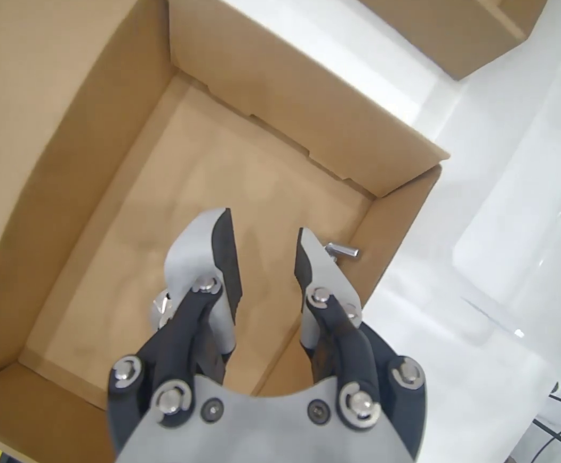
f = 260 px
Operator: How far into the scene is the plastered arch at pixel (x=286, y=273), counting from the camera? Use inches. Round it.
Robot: Not visible.
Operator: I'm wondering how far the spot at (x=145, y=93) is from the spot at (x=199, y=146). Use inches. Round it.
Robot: Approximately 2 inches.
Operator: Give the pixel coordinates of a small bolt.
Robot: (x=342, y=250)
